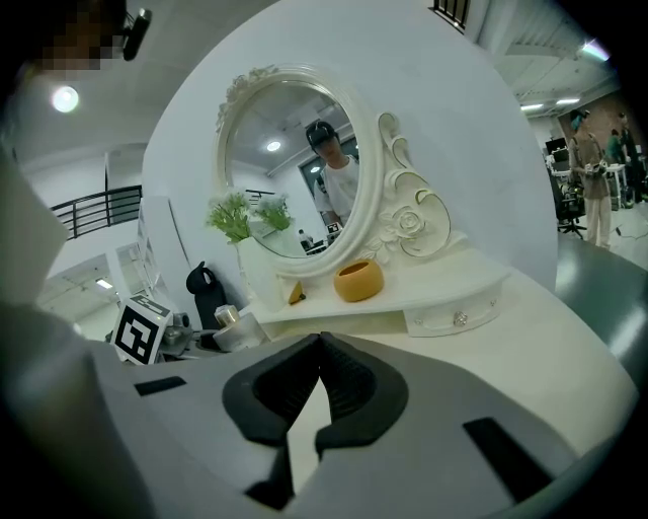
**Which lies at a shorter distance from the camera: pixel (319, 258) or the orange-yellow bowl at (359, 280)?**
The orange-yellow bowl at (359, 280).

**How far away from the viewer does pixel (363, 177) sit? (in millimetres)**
282 mm.

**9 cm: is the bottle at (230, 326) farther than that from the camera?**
Yes.

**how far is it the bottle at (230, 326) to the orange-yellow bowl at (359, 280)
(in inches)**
8.4 in.

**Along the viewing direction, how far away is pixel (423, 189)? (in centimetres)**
25.2 cm.

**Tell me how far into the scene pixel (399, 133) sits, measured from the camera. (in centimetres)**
23.8 cm.

